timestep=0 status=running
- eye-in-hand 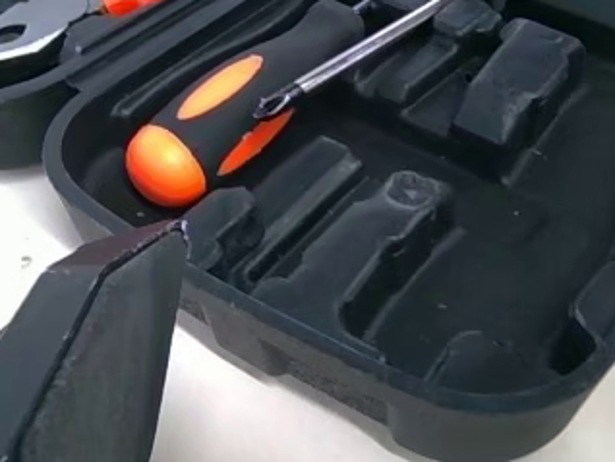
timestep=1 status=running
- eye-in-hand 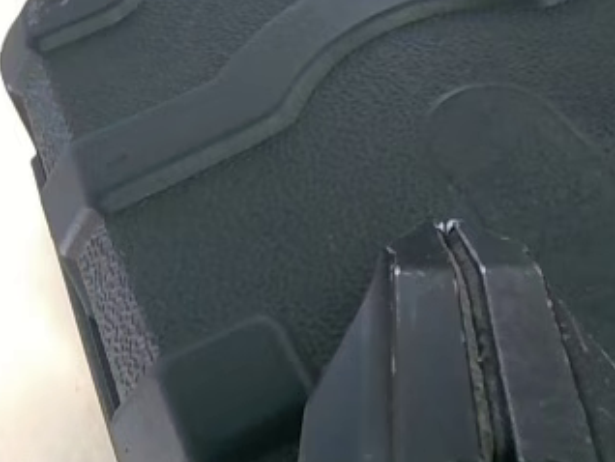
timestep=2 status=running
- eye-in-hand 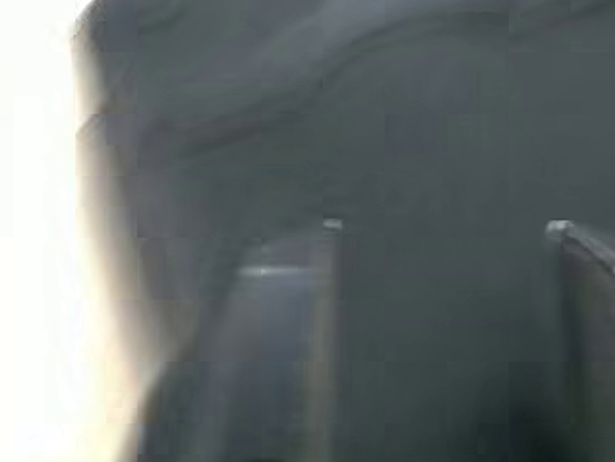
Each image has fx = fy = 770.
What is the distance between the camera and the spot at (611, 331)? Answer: about 6.8 cm
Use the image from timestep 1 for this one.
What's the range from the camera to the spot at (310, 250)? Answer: about 11.9 cm
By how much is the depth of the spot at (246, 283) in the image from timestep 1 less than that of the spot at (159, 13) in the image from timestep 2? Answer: 9.9 cm
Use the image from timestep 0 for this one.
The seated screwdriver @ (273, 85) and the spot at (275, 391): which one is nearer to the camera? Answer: the spot at (275, 391)
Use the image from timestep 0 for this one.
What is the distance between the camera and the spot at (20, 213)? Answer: about 21.2 cm
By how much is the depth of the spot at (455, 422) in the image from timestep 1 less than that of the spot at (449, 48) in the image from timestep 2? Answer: 12.4 cm
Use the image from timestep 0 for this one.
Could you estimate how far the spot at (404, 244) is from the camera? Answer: about 17.1 cm
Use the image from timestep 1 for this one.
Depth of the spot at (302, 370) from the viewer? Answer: about 10.6 cm
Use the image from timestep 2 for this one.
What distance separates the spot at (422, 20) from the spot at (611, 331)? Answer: about 14.0 cm
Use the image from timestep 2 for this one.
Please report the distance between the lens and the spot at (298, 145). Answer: about 16.6 cm
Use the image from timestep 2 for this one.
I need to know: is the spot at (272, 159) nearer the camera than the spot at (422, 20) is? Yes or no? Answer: yes
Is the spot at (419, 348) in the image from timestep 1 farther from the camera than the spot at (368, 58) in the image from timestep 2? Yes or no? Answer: no
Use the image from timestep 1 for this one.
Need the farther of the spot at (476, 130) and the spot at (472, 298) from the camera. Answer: the spot at (476, 130)
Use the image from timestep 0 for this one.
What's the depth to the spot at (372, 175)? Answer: about 20.6 cm
